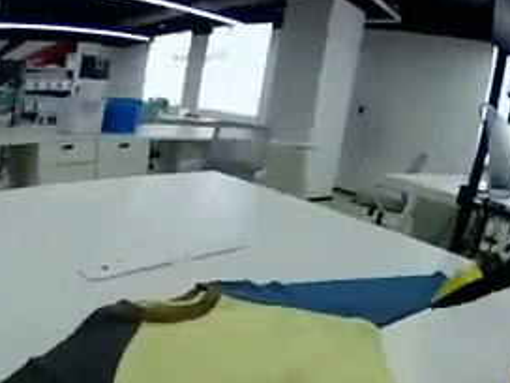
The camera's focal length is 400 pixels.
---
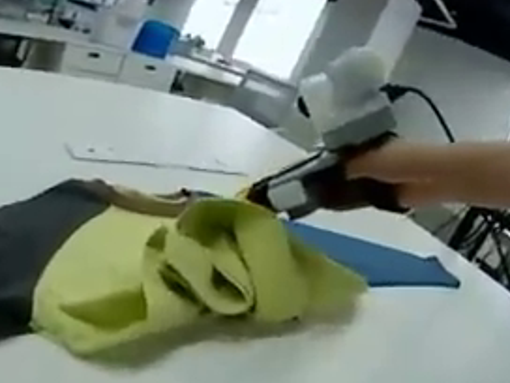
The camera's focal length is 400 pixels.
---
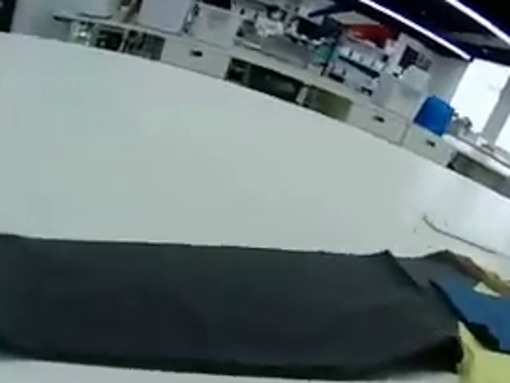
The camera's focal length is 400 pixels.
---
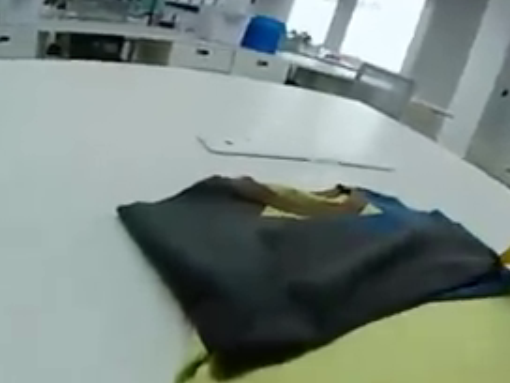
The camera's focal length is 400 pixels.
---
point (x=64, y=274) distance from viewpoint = 20 centimeters
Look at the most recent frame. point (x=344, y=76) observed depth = 285 centimeters
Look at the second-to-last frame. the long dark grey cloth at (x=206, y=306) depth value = 21 centimeters
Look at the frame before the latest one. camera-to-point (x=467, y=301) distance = 32 centimeters
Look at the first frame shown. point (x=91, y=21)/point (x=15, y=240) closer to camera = point (x=15, y=240)
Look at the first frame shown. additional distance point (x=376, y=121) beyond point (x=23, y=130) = 287 centimeters
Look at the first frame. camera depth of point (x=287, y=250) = 71 centimeters
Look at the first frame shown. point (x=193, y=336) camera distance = 39 centimeters
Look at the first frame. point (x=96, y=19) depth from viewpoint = 641 centimeters
